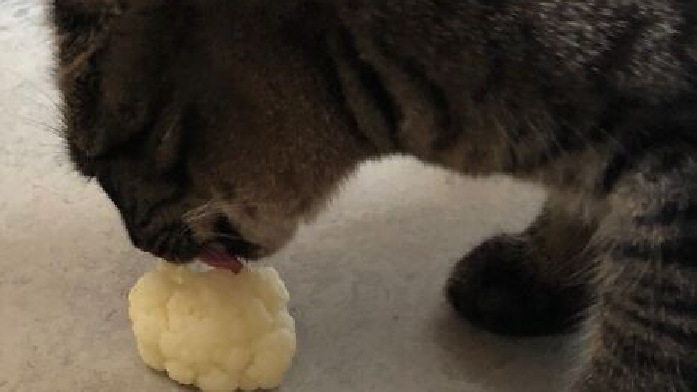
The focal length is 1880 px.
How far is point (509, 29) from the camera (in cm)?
40.8
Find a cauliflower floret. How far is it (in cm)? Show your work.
Pixel: (214, 327)
Opposite edges: (129, 307), (293, 345)
Apparent size = sqrt((293 - 129)^2 + (345 - 307)^2) = 168 px
Actual size ≈ 4.2 cm
Depth = focal length * actual size / apparent size = 1880 * 4.2 / 168 = 47.0 cm
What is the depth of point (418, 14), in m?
0.418
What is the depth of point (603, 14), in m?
0.400
